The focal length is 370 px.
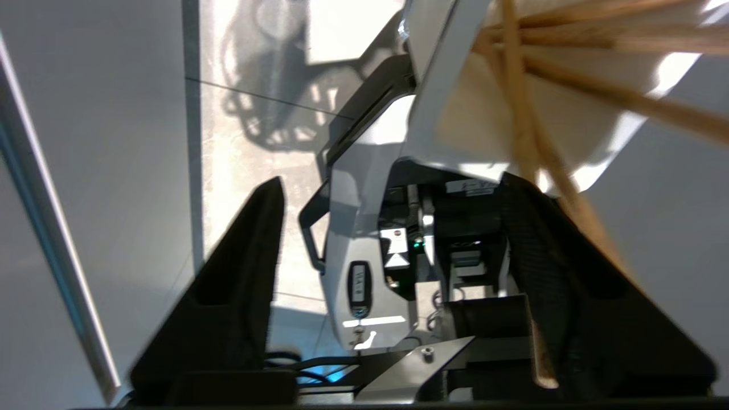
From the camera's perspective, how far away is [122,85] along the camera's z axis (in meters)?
0.45

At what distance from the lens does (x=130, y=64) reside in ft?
1.50

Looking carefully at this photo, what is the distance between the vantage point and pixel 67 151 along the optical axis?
36.5 centimetres

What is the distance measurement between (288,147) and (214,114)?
161 millimetres

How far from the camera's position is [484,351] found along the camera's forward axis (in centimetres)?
32.9

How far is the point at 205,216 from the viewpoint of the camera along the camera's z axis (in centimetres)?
91.7

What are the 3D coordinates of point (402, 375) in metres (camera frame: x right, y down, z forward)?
(0.035, 0.142, 0.318)

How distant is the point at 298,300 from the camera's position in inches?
43.38

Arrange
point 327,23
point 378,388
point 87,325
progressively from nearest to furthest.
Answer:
1. point 378,388
2. point 87,325
3. point 327,23

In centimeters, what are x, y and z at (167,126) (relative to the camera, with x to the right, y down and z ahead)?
(-32.0, -13.7, 61.1)

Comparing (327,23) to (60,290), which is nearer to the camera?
(60,290)

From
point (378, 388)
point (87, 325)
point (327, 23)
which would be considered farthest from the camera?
point (327, 23)

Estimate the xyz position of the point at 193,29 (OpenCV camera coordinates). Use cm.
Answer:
(-30.2, -32.4, 66.2)

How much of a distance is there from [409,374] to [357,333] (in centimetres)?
45.8

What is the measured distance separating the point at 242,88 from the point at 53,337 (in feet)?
1.67

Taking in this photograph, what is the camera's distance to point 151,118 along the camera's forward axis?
1.793 ft

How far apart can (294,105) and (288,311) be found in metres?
0.66

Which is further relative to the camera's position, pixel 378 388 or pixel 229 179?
pixel 229 179

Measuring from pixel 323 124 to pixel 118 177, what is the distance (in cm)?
39.0

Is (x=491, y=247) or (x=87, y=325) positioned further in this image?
(x=491, y=247)

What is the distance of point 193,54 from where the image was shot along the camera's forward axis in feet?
2.25

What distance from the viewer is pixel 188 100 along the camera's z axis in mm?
736

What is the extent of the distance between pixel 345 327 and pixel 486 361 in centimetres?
46.3
